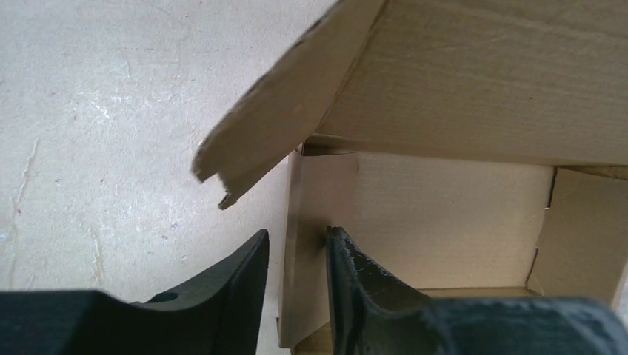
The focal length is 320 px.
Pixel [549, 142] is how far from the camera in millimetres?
Approximately 136 mm.
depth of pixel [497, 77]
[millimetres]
Roughly 88 mm from the viewpoint.
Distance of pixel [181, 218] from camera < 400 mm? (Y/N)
Y
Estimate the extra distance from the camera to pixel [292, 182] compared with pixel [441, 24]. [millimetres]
Pixel [292, 182] is farther by 64 mm.
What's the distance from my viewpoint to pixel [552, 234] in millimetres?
Approximately 208 mm.
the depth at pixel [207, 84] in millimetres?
About 194 mm from the camera.
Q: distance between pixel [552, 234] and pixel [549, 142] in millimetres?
It comes to 104 mm.
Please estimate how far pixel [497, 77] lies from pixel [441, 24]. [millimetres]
~32 mm
